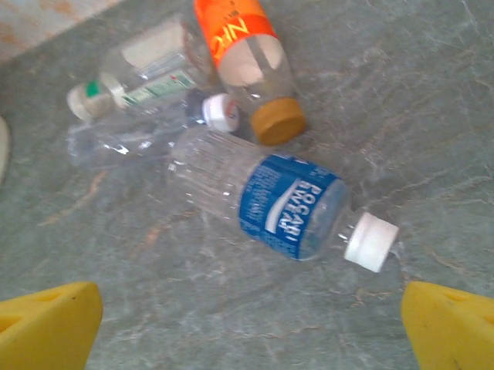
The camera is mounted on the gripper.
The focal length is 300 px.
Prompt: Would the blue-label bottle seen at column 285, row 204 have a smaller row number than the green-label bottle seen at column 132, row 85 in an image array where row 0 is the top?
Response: No.

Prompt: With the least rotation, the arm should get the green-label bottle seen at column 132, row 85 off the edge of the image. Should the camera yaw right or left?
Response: Right.

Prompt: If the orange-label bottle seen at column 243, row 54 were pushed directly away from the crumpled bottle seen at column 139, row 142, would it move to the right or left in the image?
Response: Right.

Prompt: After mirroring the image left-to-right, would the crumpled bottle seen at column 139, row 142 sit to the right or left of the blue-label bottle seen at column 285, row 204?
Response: Right.

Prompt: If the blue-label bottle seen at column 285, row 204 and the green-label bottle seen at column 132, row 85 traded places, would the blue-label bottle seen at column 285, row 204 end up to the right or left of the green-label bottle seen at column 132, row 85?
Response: Left.

